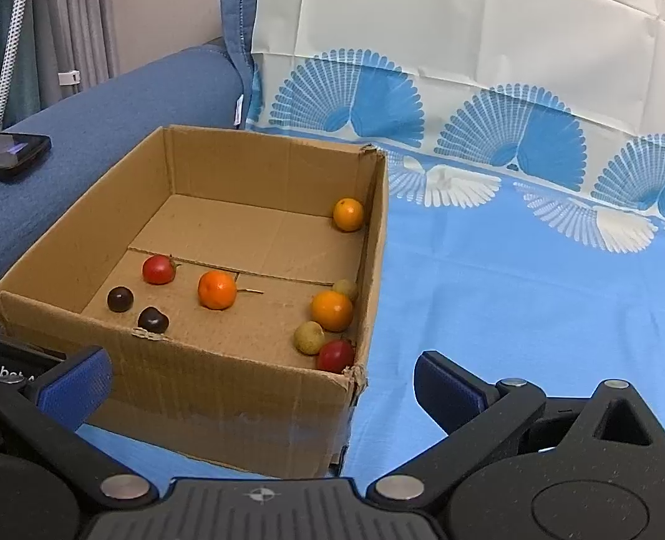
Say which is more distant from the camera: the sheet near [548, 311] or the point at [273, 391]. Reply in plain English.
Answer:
Ranking the sheet near [548, 311] and the point at [273, 391] by depth, the farther comes out as the sheet near [548, 311].
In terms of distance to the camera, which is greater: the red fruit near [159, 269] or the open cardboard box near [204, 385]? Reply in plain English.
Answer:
Comparing how far the red fruit near [159, 269] and the open cardboard box near [204, 385] are from the camera, the farther is the red fruit.
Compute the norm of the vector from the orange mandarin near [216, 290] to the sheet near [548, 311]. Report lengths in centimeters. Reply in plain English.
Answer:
Measured point to point, the orange mandarin near [216, 290] and the sheet near [548, 311] are 37.5cm apart.
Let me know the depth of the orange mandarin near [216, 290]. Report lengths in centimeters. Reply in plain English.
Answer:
The orange mandarin near [216, 290] is at a depth of 42.8cm.
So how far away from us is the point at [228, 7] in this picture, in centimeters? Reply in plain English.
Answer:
The point at [228, 7] is at a depth of 72.1cm.
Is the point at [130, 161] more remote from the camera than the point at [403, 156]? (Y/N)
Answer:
N
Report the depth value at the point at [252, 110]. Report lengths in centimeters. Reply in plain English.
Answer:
The distance from the camera to the point at [252, 110] comes out to 78.5cm.
